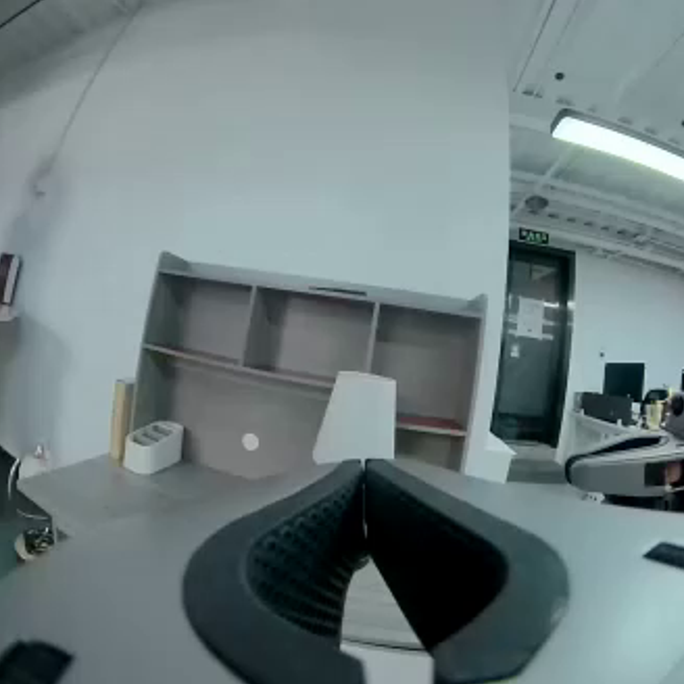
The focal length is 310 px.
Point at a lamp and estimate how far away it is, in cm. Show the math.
Location: (355, 416)
Endpoints: (324, 418), (395, 418)
Span in the image = 395 - 324 = 71 px
Physical span ≈ 13.7 cm
Distance from the camera = focal length · physical span / span in the image = 310 · 13.7 / 71 = 59.8 cm
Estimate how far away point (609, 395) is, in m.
2.97
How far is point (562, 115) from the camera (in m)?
1.44
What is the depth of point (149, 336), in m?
0.80
